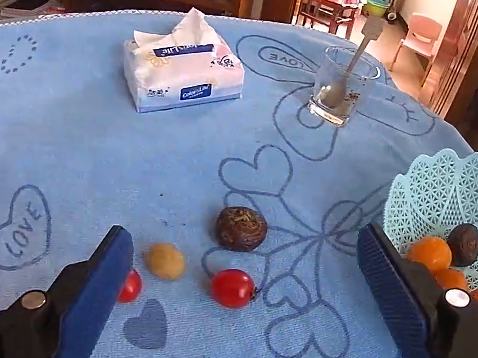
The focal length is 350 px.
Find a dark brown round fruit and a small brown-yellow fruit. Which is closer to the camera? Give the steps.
Dark brown round fruit: pixel (240, 228), depth ~ 25.1 cm
Small brown-yellow fruit: pixel (165, 261), depth ~ 22.1 cm
Compare the depths: 22.1 < 25.1
Closer to the camera: small brown-yellow fruit
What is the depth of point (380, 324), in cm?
22.1
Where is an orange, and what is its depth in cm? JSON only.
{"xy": [431, 251], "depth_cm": 24.3}
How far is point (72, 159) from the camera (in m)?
0.291
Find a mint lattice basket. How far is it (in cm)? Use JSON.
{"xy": [446, 190], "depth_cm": 30.5}
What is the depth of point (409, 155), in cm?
37.8
